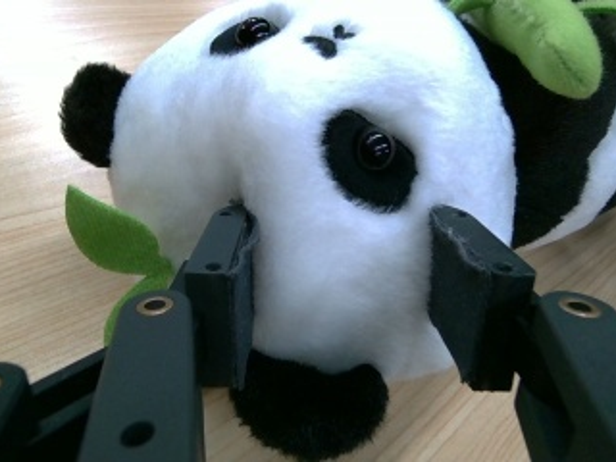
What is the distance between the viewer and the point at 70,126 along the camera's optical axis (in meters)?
0.124

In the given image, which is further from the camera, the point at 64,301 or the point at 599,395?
the point at 64,301

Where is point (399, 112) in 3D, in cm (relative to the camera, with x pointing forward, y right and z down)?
(8.7, 1.9, -2.5)

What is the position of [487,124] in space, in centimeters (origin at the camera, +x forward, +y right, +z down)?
(10.5, 4.5, -2.7)

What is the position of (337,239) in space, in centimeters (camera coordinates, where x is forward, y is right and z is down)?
(8.8, 0.6, 0.2)

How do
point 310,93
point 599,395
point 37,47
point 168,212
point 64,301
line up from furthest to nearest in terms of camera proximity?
point 37,47 → point 64,301 → point 168,212 → point 310,93 → point 599,395

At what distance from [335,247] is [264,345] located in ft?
0.091

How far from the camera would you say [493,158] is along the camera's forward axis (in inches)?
3.94

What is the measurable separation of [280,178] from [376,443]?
0.337 feet

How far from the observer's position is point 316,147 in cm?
8.7

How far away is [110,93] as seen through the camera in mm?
121

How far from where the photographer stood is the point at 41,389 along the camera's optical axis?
2.45 inches

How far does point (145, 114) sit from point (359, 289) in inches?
2.84

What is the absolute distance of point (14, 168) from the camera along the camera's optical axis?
6.96 inches

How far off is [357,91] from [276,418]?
7.7 centimetres

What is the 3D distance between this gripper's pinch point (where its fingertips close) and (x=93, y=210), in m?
0.068

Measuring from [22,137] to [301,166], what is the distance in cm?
16.8

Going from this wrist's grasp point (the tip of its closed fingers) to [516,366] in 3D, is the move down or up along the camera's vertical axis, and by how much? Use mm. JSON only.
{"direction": "down", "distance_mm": 20}

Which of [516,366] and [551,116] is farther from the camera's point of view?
[551,116]

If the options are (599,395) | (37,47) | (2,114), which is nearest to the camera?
(599,395)

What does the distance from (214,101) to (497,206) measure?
0.075 m

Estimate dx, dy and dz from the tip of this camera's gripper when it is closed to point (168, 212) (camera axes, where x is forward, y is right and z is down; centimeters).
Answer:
(0.0, -4.5, -0.7)

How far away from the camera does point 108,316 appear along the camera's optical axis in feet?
0.465

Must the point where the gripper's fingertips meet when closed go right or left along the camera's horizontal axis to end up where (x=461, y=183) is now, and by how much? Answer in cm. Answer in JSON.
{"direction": "right", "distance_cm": 2.8}

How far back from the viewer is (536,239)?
14.6cm

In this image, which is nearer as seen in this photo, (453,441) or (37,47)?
(453,441)

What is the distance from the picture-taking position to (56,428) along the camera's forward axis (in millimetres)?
59
